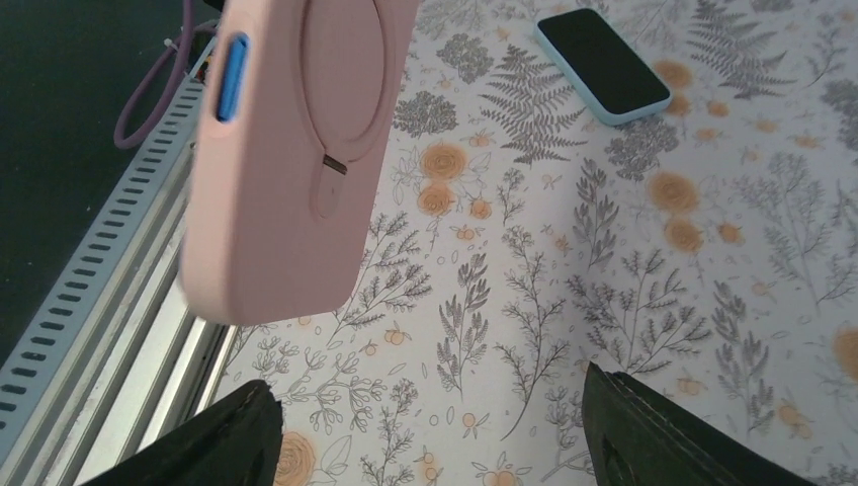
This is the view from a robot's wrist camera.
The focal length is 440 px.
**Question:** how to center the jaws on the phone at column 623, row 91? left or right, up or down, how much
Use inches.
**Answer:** right by 6.6 inches, up by 1.2 inches

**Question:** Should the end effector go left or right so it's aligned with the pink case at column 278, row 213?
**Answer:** left

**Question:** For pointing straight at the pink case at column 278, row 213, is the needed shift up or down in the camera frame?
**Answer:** up

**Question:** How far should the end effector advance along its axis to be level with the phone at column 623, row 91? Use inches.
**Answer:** 14.1 inches

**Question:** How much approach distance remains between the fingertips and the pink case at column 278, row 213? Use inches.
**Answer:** 0.9 inches

